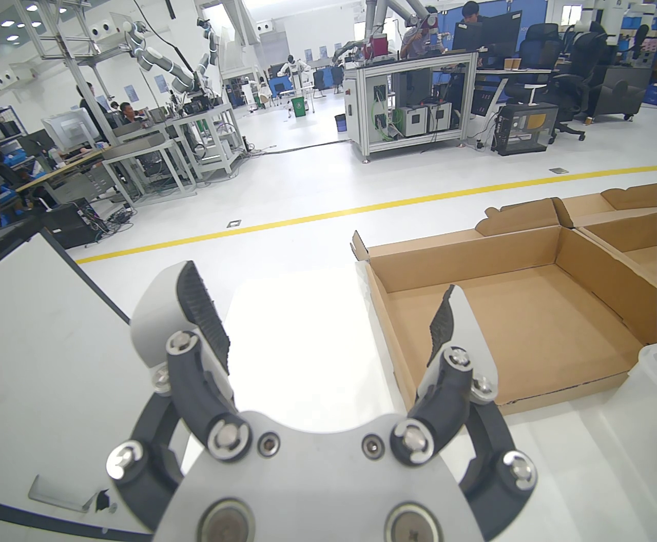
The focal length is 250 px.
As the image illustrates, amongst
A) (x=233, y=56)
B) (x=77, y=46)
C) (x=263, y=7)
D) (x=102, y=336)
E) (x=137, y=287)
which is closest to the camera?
(x=102, y=336)

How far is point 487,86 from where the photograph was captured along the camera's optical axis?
2550 mm

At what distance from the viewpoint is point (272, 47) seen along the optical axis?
5448 mm

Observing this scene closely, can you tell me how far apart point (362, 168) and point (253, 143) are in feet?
8.787

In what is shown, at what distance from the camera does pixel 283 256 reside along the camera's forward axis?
178.6 cm

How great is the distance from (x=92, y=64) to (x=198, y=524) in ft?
17.321

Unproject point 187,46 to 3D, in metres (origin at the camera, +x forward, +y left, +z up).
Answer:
(3.798, 2.222, 3.799)

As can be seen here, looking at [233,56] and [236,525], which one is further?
[233,56]

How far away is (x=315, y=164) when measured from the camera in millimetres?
3156

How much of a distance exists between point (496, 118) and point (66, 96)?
585.1 centimetres

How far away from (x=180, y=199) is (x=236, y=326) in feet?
10.961

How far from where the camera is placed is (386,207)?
2.057 metres

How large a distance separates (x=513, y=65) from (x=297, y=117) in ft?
14.421

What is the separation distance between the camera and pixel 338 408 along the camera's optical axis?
0.939ft

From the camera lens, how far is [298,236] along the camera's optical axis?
1.954 metres

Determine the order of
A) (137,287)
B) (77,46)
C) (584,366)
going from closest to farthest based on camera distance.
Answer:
(584,366)
(137,287)
(77,46)

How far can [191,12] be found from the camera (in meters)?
3.600

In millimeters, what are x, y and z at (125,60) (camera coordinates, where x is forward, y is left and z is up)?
(3720, 3268, 3572)

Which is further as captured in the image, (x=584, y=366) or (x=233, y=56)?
(x=233, y=56)

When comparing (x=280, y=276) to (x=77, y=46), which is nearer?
(x=280, y=276)

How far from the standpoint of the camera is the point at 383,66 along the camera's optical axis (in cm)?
236.1

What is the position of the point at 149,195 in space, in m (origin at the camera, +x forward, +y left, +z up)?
(3.500, 2.520, 1.163)

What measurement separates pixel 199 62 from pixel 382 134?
124.27 inches
